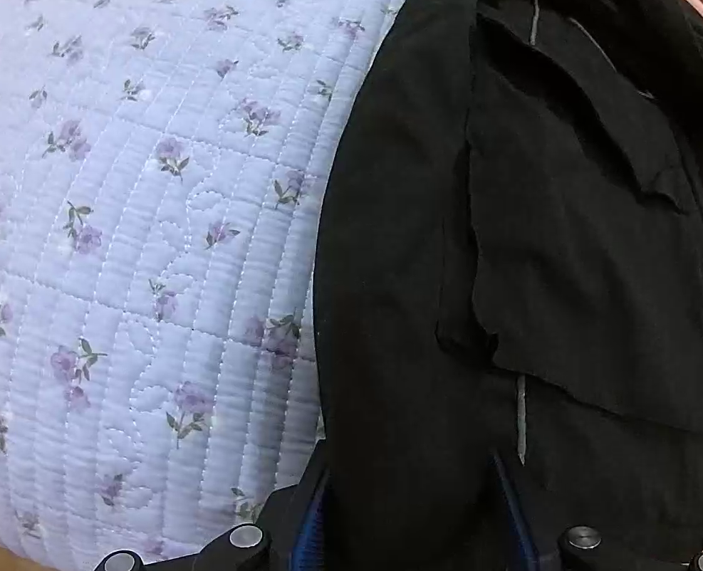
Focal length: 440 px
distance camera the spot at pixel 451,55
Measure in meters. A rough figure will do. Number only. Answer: 0.14
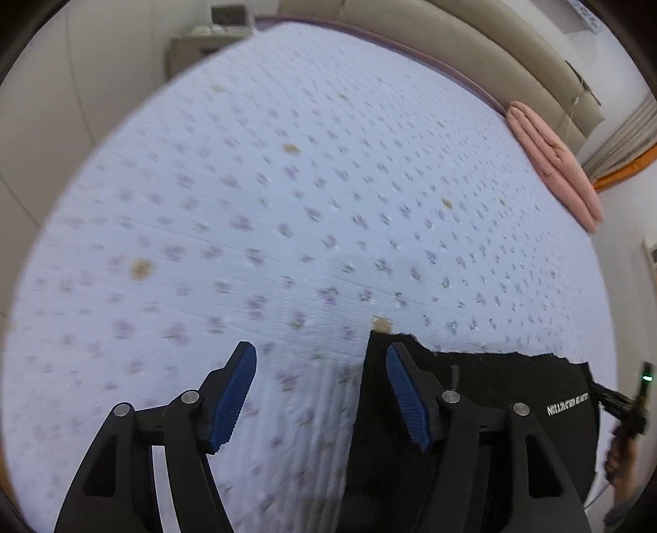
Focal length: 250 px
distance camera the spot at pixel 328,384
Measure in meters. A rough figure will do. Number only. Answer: 0.19
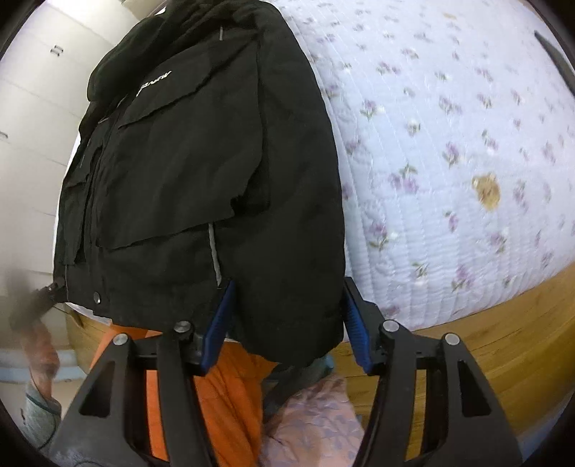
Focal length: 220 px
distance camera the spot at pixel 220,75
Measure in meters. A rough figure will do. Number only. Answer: 0.13
